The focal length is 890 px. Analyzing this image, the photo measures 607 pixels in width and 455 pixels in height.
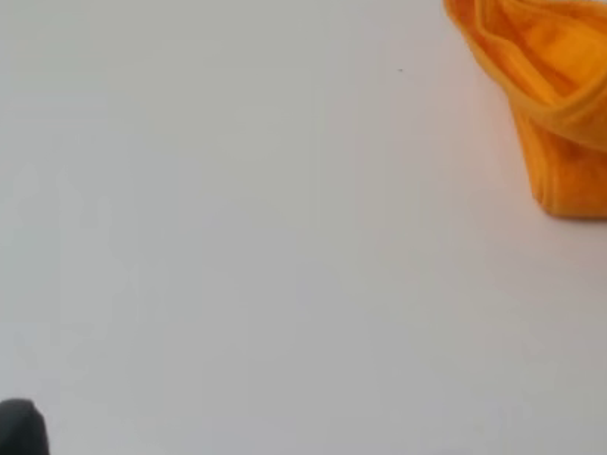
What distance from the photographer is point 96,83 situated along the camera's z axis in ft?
1.82

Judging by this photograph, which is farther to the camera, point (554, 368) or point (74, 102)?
point (74, 102)

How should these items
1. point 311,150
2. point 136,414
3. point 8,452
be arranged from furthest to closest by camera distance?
point 311,150 → point 136,414 → point 8,452

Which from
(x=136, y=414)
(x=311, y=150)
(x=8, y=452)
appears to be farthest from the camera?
(x=311, y=150)

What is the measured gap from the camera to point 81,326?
0.45m

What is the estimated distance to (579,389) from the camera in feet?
1.35

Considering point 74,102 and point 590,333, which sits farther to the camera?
point 74,102

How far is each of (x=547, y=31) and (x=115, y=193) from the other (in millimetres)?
248

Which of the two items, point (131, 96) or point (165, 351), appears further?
point (131, 96)

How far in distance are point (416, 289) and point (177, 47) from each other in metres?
0.23

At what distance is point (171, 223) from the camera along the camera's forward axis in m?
0.48

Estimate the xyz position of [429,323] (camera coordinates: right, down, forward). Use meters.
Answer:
(0.061, 0.046, 0.437)

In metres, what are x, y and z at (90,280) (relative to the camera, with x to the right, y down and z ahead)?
(-0.110, 0.027, 0.462)

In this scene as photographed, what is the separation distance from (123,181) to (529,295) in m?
0.23

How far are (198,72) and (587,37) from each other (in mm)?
232

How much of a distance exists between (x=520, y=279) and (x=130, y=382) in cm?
19.7

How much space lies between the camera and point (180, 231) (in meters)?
0.48

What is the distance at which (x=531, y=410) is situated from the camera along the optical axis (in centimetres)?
40.8

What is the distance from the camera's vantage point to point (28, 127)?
20.95 inches

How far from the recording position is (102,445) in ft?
1.33

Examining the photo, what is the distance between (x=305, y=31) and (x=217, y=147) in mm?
112

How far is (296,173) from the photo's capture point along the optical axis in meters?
0.50

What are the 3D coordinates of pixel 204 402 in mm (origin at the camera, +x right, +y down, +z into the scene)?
(-46, 81, 417)
